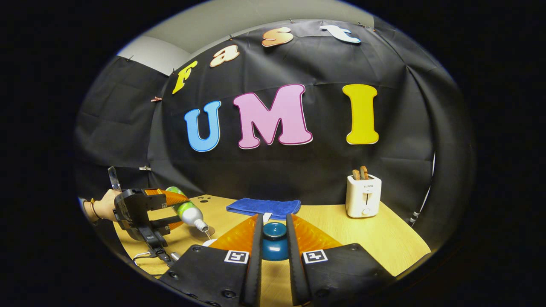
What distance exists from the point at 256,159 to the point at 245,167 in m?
0.086

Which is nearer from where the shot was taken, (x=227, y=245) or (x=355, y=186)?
(x=227, y=245)

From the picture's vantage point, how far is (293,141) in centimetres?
60.5

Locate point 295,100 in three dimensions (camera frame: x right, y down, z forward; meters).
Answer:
(0.099, -0.292, 0.573)

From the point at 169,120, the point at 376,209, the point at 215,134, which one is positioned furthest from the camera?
the point at 169,120

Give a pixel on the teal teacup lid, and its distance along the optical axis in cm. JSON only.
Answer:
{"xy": [274, 241], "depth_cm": 9.7}

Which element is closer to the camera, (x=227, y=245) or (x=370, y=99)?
(x=227, y=245)

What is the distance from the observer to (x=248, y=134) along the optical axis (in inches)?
26.64

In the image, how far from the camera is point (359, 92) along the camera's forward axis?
1.477 ft

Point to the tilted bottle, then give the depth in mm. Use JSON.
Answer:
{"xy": [188, 210], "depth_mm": 265}

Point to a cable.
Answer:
(143, 258)

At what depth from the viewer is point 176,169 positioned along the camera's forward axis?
90.7cm

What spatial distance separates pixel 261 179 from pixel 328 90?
1.954 ft

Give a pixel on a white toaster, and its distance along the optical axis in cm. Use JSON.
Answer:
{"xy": [363, 195], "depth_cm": 36.6}

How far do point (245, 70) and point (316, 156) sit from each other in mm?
693

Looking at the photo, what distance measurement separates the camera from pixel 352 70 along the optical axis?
44.3 cm

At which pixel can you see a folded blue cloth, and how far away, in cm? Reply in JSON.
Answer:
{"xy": [263, 207], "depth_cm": 63.0}

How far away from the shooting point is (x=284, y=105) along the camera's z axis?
595 mm

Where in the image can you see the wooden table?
(384,243)

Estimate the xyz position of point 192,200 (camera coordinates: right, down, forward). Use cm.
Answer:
(-56.6, 34.3, 78.3)

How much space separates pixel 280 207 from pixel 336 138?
434mm

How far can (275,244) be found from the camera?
94mm

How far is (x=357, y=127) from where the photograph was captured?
48.6 centimetres
